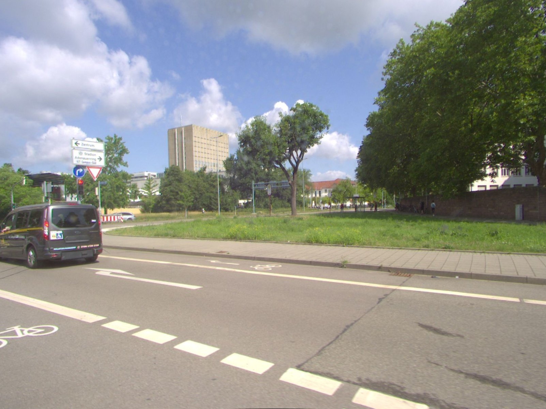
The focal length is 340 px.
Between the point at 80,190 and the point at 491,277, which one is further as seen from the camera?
the point at 80,190

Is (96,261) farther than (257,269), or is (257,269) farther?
(96,261)

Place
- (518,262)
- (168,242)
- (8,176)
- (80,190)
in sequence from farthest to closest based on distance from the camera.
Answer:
(80,190)
(8,176)
(168,242)
(518,262)

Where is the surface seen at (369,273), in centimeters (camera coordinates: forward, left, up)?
(837, -242, -166)

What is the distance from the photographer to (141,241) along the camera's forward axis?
51.5 feet

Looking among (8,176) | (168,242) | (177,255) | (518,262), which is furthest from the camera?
(8,176)

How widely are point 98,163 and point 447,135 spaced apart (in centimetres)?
2453

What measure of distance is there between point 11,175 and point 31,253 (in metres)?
46.9

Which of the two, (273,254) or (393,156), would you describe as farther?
(393,156)

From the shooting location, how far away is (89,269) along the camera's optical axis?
9018 millimetres

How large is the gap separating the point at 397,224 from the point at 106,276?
18.0 m

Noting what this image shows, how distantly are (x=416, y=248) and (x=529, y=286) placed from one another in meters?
4.19

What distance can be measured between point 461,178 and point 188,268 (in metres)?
30.4

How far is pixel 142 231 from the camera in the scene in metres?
19.9

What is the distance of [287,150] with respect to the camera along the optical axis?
106ft

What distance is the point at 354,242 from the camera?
12.1 metres

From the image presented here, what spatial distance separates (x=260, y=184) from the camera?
7980 cm

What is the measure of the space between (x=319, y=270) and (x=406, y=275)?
212 centimetres

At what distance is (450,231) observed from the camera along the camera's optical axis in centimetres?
1689

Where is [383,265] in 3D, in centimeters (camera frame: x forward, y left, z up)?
(868, -287, -153)

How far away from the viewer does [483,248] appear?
10.4 metres

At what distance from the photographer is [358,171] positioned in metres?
58.7

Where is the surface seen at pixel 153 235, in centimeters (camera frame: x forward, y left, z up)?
(1806, 644, -159)
